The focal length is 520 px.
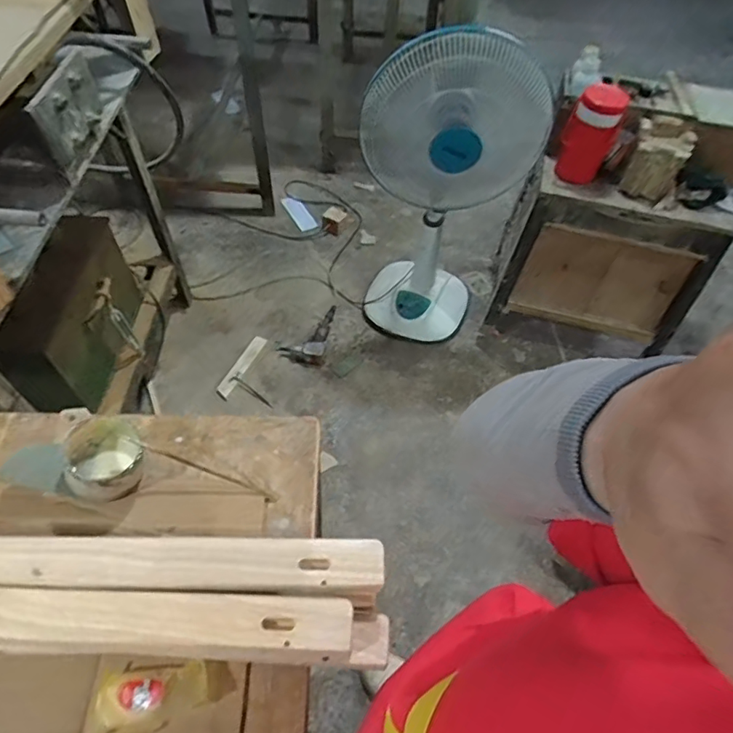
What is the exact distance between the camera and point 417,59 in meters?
1.251

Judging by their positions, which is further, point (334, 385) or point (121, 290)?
point (334, 385)

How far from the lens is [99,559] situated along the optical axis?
1.564 ft

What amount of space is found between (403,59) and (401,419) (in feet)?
3.224

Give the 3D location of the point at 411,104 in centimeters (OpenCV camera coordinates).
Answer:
(11.0, -64.6, 128.6)

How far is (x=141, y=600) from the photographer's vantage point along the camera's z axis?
0.458 meters

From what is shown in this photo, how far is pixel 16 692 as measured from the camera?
1.639 feet

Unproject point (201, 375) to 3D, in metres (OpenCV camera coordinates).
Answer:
(-0.558, 0.031, 1.769)

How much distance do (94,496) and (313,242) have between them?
1.658 m

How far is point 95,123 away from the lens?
967 millimetres

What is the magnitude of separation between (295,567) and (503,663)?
10.34 inches

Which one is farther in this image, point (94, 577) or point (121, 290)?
point (121, 290)

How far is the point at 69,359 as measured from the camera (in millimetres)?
1211

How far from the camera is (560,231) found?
1.461m

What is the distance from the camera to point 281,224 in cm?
218.7

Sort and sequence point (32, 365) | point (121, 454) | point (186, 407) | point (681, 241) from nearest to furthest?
point (121, 454) → point (32, 365) → point (681, 241) → point (186, 407)

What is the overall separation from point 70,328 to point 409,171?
0.952 metres

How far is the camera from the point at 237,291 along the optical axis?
194.7cm

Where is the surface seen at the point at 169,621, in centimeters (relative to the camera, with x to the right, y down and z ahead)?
(-17.0, 22.0, 45.0)

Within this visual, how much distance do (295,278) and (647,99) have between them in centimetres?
124.9

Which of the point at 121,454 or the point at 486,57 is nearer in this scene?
the point at 121,454

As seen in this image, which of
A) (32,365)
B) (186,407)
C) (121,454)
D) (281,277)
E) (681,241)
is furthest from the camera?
(281,277)

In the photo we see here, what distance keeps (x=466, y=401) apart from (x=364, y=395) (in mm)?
331
